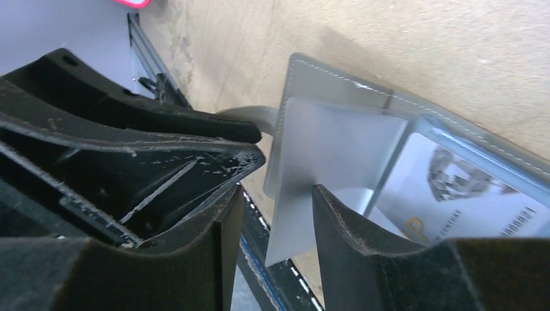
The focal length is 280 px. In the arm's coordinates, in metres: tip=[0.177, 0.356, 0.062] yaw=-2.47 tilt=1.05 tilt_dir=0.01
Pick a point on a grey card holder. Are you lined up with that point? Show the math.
Grey card holder: pixel (340, 126)
Where the gripper would land if lowered straight down: (343, 168)
Error right in the image ≈ 0.026 m
Error up in the image ≈ 0.036 m
Image right, in the arm's axes = (cos(yaw), sin(yaw)) = (cos(-2.47), sin(-2.47)) = (-0.783, -0.622)
Image up, in the arm's axes = (-sin(yaw), cos(yaw)) = (0.622, -0.783)
Move = error right × image right + error up × image up = 0.026 × (-0.783, -0.622) + 0.036 × (0.622, -0.783) = (0.002, -0.044) m
Goal = tip + move = (0.177, 0.356) + (0.002, -0.044) = (0.179, 0.312) m
Distance to move = √(0.002² + (-0.044)²) = 0.044 m
Lined up (within 0.02 m)? 0.044 ≥ 0.02, so no
